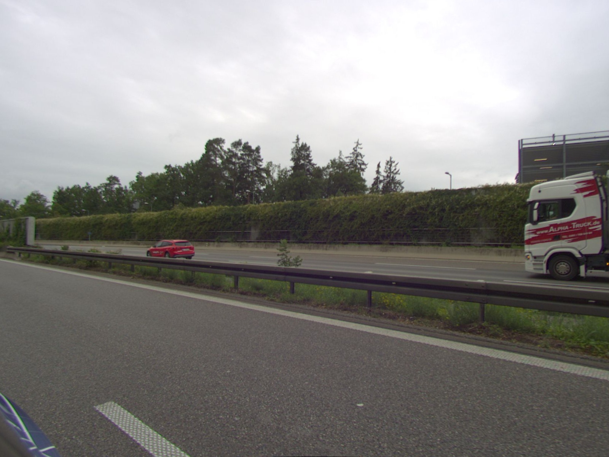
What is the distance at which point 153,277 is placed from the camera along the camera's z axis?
12.9 meters

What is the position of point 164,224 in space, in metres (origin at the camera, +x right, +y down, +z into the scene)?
(-19.66, -0.48, 54.32)

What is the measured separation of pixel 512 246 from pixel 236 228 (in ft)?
95.4

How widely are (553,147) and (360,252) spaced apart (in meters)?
33.2

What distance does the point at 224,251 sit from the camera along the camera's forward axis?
41.7 m

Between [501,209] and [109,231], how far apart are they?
61.3 metres

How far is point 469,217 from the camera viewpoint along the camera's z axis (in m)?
26.2

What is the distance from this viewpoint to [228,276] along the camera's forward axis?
29.7 ft

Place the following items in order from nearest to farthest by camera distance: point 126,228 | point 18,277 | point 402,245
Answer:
1. point 18,277
2. point 402,245
3. point 126,228

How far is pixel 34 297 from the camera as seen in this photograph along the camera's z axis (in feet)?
32.0

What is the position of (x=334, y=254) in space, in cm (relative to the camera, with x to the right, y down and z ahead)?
(251, 211, 3149)

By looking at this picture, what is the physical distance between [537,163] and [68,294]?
59.2 metres

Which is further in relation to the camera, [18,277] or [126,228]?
[126,228]

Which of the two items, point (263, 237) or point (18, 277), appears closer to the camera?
point (18, 277)

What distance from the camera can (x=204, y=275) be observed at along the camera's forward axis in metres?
9.83

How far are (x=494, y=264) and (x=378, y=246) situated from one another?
1017 centimetres

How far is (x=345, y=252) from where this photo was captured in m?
30.7

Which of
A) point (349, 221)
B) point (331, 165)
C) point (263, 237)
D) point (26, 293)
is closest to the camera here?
point (26, 293)

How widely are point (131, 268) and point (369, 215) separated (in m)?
20.9

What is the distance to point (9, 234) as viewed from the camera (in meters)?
29.9

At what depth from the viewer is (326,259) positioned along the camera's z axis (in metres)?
30.4

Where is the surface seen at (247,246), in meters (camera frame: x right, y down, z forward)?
(-6.11, 1.90, 41.44)
